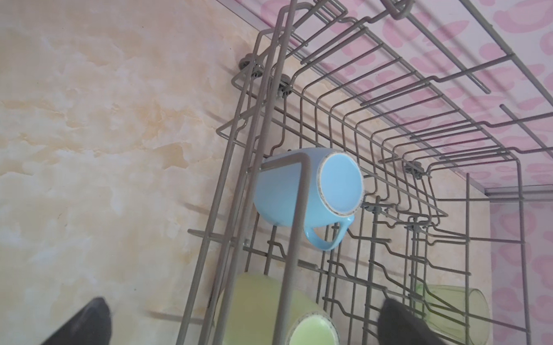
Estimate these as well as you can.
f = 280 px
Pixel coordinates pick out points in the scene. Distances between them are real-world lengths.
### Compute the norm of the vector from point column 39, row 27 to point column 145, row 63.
104 mm

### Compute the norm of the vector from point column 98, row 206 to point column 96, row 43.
165 mm

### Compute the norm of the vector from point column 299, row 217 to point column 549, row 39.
475 mm

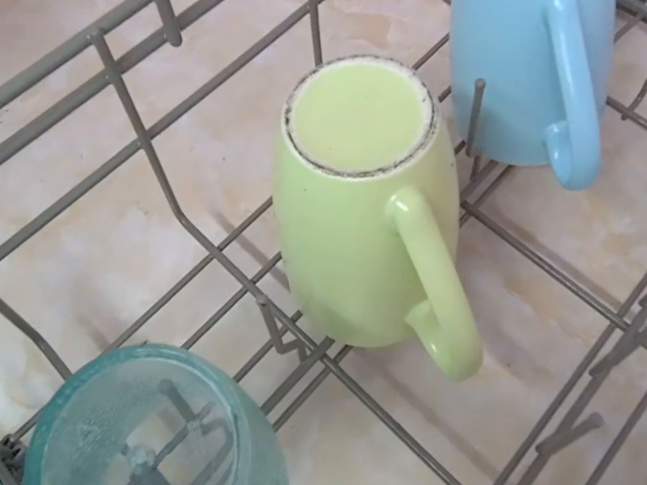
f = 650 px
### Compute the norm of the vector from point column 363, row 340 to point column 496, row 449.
92 mm

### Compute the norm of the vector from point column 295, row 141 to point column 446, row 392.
164 mm

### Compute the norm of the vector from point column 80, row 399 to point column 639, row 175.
336 mm

